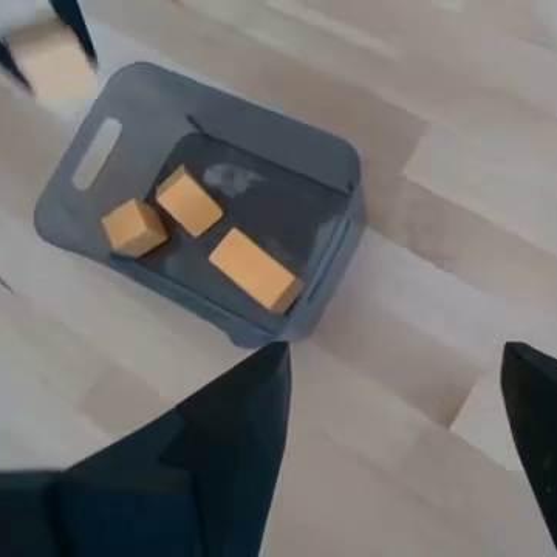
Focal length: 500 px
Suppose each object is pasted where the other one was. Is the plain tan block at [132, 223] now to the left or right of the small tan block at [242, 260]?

Right.

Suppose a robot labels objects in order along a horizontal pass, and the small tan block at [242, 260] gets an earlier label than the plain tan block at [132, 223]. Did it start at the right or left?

Right.

